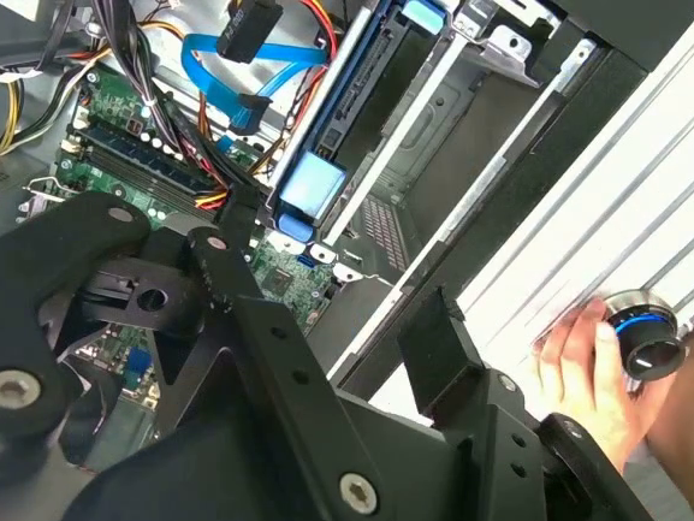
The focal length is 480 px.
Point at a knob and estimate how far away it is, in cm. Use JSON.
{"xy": [642, 319], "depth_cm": 39.5}
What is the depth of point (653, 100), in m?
0.34
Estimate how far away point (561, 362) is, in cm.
42.1
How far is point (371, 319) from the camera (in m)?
0.24
